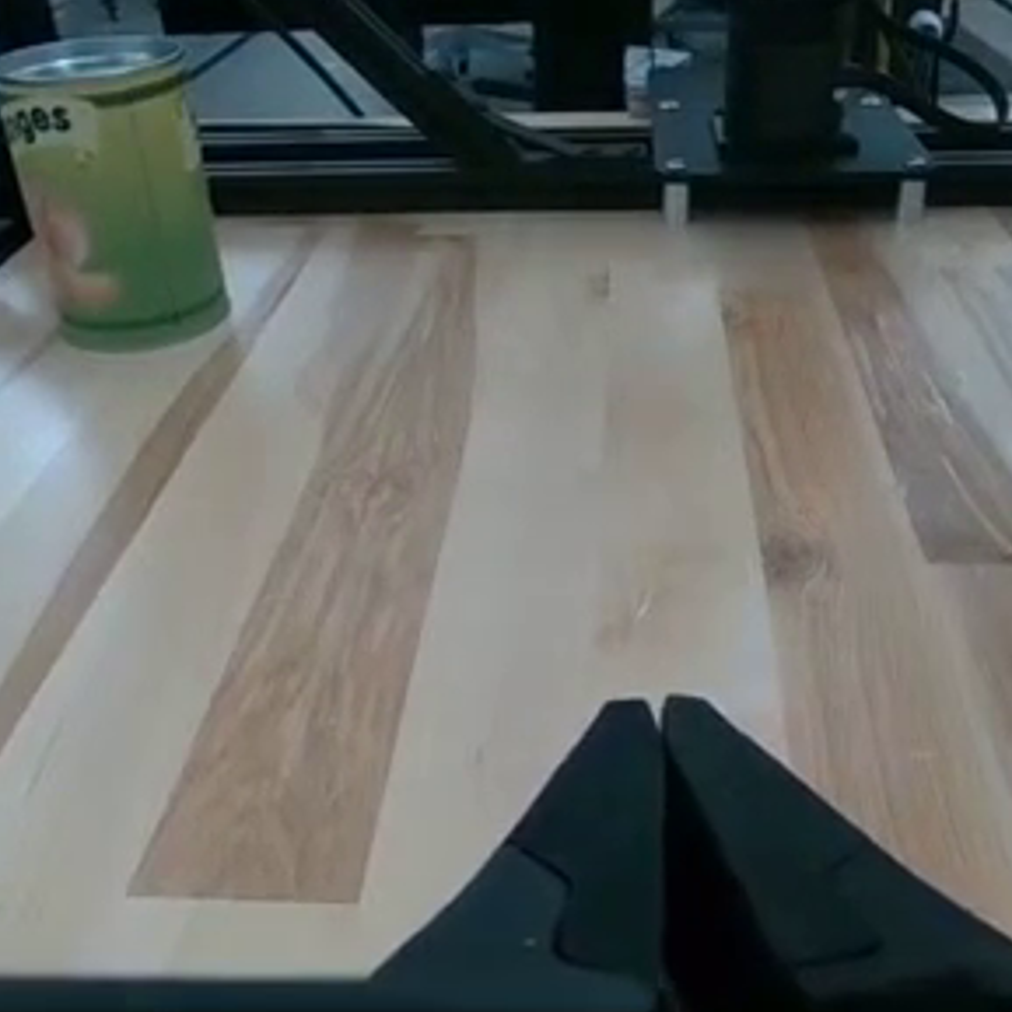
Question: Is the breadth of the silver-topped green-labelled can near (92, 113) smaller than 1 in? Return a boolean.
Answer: false

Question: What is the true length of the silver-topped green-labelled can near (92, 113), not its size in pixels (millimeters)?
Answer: 109 mm

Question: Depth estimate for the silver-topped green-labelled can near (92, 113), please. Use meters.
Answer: 0.385 m

